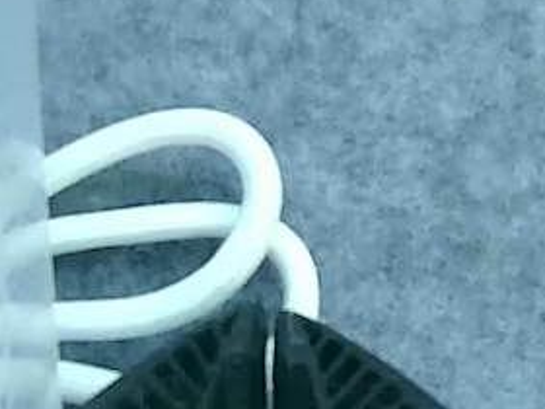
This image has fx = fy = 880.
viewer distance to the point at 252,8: 14 cm
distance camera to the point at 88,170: 14 cm
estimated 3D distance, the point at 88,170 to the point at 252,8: 4 cm
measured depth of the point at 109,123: 14 cm
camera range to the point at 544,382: 14 cm
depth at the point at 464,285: 14 cm
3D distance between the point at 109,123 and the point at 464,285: 6 cm
